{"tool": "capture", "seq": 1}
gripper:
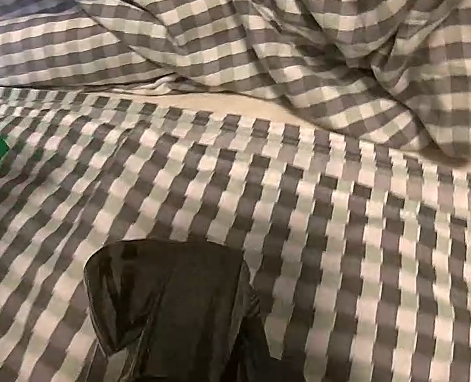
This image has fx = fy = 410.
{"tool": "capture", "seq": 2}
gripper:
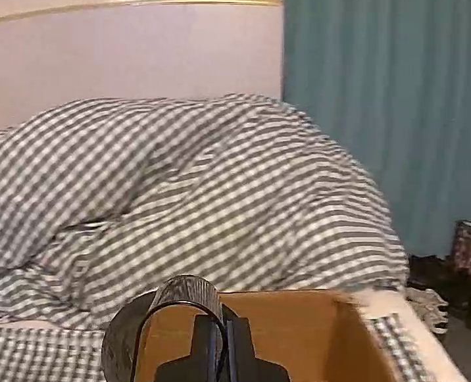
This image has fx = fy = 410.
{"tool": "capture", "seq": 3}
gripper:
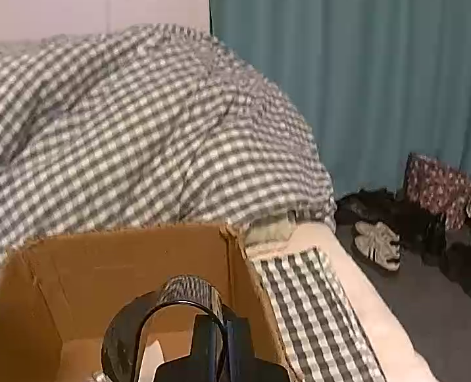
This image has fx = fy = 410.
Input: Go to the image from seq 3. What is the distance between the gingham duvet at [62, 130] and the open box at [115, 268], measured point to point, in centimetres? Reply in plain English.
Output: Straight-line distance, the gingham duvet at [62, 130] to the open box at [115, 268]: 24.4 cm.
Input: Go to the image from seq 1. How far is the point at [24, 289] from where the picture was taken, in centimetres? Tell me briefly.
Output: The point at [24, 289] sits 17.0 cm from the camera.
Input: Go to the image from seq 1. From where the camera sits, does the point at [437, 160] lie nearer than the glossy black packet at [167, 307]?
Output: No.
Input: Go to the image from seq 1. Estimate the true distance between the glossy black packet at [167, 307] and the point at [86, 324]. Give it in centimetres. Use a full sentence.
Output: distance from the glossy black packet at [167, 307] to the point at [86, 324] is roughly 7.1 cm
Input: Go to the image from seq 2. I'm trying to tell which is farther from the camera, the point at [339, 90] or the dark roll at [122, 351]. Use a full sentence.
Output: Checking the point at [339, 90] against the dark roll at [122, 351], the farther from the camera turns out to be the point at [339, 90].
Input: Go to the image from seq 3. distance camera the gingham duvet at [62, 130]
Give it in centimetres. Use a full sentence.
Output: From where the picture was taken, the gingham duvet at [62, 130] is about 52.6 cm away.
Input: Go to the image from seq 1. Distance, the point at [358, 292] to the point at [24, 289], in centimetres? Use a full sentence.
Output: The estimated distance from the point at [24, 289] to the point at [358, 292] is 15.4 cm.
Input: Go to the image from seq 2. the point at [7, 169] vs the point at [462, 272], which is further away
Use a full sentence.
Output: Comparing the point at [462, 272] and the point at [7, 169], the more distant object is the point at [462, 272].
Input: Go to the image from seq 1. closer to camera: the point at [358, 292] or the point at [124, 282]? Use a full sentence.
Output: Of the point at [124, 282] and the point at [358, 292], the one nearer the lens is the point at [124, 282].
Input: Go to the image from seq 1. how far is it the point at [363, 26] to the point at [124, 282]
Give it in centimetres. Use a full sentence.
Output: The direct distance between the point at [363, 26] and the point at [124, 282] works out to 17.9 cm.
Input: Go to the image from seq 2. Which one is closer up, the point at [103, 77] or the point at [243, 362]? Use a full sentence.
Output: Of the point at [103, 77] and the point at [243, 362], the shallower in depth is the point at [243, 362].
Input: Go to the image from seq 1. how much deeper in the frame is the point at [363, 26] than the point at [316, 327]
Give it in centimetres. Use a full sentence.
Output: The front-to-back separation from the point at [316, 327] back to the point at [363, 26] is 4.4 cm.
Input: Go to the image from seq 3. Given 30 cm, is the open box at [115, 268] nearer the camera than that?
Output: No.
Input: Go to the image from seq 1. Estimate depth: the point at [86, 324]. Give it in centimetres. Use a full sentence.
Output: Along the camera's viewing axis, the point at [86, 324] is 15.9 cm out.
